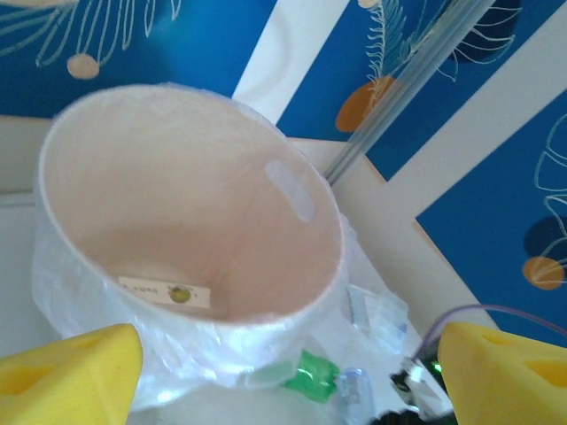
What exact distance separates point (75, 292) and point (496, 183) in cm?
71.9

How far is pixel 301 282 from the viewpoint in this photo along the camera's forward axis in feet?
1.203

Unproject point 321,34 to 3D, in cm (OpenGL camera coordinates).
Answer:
(6.1, 29.3, -57.2)

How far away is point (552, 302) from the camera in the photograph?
616mm

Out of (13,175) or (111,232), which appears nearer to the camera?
(111,232)

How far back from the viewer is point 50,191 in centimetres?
23.4

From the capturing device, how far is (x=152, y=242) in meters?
0.493

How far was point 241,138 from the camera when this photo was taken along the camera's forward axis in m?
0.403

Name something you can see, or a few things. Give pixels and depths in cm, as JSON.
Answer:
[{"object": "small sticker", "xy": [164, 290], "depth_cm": 47.2}]

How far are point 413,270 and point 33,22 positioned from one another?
80.0 cm

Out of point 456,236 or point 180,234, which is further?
point 456,236

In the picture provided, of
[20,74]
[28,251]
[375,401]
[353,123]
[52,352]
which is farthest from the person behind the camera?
[353,123]

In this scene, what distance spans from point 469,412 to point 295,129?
2.301ft

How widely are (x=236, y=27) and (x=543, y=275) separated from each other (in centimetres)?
67.0

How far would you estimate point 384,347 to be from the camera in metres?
0.673

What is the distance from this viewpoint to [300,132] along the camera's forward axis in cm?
76.3

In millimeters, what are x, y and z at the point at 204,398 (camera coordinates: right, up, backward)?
(-106, -250, -461)

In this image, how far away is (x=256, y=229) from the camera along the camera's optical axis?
43.9 centimetres
